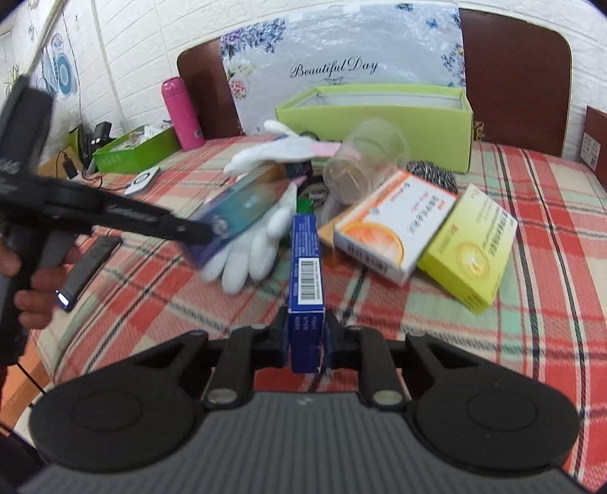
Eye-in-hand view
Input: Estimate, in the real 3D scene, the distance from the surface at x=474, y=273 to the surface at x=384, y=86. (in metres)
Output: ~0.39 m.
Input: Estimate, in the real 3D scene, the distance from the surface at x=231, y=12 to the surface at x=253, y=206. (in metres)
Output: ~0.53 m.
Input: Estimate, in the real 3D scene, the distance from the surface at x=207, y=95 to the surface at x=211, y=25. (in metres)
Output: ~0.18 m.
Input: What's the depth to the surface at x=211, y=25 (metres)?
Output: ~0.48 m.
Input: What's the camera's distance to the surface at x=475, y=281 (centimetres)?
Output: ~18 cm.
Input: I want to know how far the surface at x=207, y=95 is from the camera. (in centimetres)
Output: ~60 cm.
